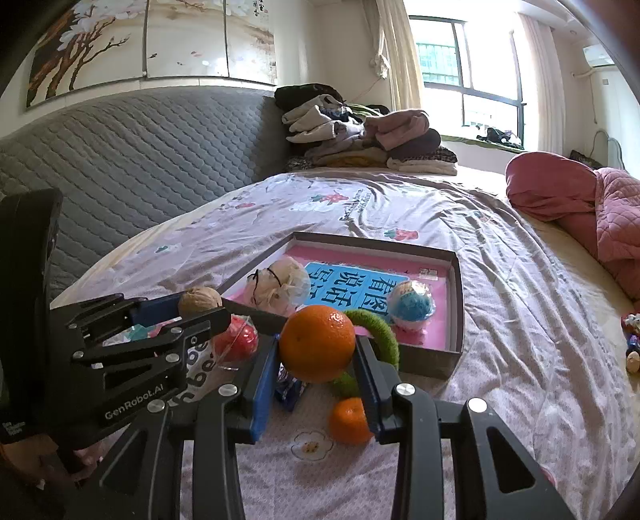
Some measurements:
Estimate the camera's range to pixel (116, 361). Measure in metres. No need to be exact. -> 0.09 m
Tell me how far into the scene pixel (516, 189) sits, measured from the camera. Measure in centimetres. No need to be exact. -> 60 cm
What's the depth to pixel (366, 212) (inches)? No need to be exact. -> 23 in
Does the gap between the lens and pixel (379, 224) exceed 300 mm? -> yes
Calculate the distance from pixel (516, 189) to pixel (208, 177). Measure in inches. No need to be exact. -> 47 in
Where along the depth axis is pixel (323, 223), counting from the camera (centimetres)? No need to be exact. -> 55 cm
